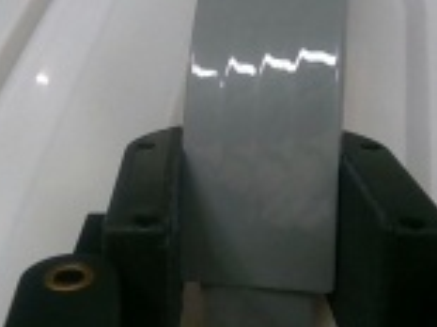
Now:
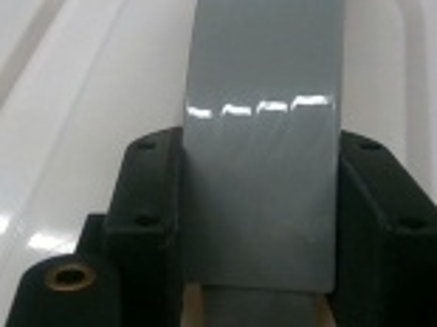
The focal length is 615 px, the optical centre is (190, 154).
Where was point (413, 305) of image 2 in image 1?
on the gripper
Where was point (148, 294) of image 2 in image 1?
on the gripper
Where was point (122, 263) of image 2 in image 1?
on the gripper
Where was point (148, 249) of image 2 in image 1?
on the gripper
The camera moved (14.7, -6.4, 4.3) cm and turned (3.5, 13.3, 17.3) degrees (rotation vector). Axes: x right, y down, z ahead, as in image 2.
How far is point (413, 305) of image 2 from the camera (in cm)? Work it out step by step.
Same point in image 1: it moves with the camera, so can't triangulate
Depth ≈ 7.3 cm
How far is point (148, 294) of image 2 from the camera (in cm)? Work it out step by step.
Same point in image 1: it moves with the camera, so can't triangulate
Depth ≈ 7.2 cm
